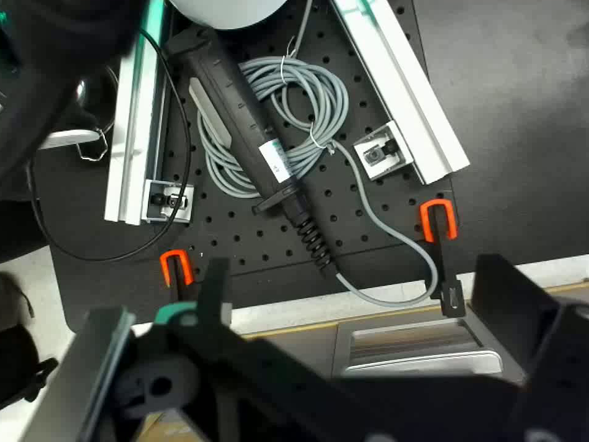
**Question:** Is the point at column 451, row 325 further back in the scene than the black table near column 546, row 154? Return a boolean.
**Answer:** True

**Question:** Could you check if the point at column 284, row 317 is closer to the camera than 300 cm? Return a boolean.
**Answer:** True

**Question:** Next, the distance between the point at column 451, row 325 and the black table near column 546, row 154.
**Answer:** 60.5 cm

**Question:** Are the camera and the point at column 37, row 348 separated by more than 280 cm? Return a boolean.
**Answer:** False

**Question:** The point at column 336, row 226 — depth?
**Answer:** 45.4 cm

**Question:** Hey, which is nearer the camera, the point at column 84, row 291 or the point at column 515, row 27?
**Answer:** The point at column 515, row 27

